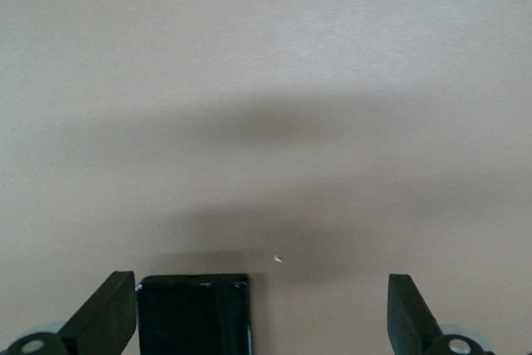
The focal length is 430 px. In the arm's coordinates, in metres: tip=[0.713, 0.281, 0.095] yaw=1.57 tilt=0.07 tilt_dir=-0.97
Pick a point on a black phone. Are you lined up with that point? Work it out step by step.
Black phone: at (194, 316)
Going straight down, the gripper lands at: (282, 202)
Offset right in the image ≈ -0.056 m
Offset up in the image ≈ -0.069 m
Image right, in the arm's axes = (cos(yaw), sin(yaw)) = (cos(1.57), sin(1.57)) = (0.001, 1.000)
Image up, in the arm's axes = (-sin(yaw), cos(yaw)) = (-1.000, 0.001)
Move = offset right × image right + offset up × image up = -0.056 × (0.001, 1.000) + (-0.069) × (-1.000, 0.001) = (0.069, -0.056) m
Goal = tip + move = (0.713, 0.281) + (0.069, -0.056) = (0.782, 0.225) m
Distance to move = √(0.069² + (-0.056)²) = 0.089 m
Lined up (within 0.02 m)? 0.089 ≥ 0.02, so no
